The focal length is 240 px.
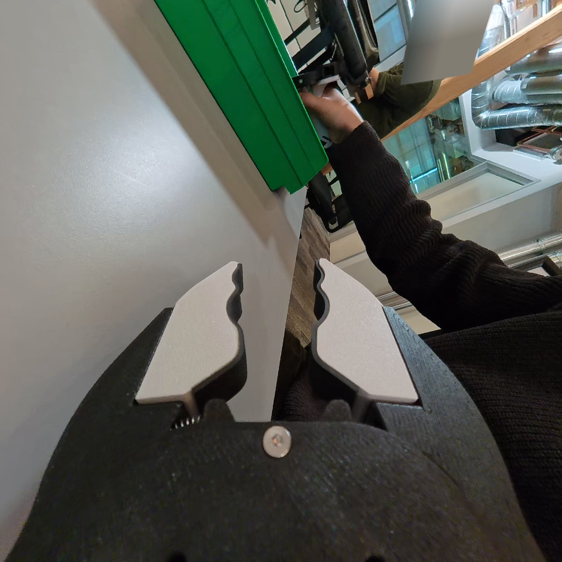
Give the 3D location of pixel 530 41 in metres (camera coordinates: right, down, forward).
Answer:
(2.003, -1.925, 1.892)

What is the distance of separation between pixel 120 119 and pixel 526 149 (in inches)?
170.12

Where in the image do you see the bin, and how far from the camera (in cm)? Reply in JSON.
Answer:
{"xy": [243, 76], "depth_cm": 30.2}

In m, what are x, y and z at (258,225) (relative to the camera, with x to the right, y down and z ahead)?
(-0.030, -0.071, 0.303)

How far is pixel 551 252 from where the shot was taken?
7.628ft

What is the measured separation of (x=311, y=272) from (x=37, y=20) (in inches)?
103.90

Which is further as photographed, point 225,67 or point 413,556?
point 225,67

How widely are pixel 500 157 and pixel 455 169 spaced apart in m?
1.376

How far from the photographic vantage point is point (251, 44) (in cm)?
28.1

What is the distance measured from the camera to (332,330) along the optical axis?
0.081 metres

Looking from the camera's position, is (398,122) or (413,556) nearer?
(413,556)

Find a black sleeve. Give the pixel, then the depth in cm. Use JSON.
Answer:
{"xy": [410, 228], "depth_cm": 38.6}

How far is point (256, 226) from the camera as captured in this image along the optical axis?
297 mm

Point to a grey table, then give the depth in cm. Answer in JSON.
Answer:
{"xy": [91, 182], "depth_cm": 13.4}

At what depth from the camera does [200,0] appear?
0.267 m

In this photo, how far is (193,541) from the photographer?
0.125 feet

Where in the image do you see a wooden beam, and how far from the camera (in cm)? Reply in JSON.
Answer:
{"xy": [505, 54], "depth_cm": 195.0}

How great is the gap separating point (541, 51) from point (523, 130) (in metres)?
1.318

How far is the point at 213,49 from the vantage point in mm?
292

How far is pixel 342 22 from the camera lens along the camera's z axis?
33.8 centimetres

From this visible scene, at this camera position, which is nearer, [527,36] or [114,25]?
[114,25]
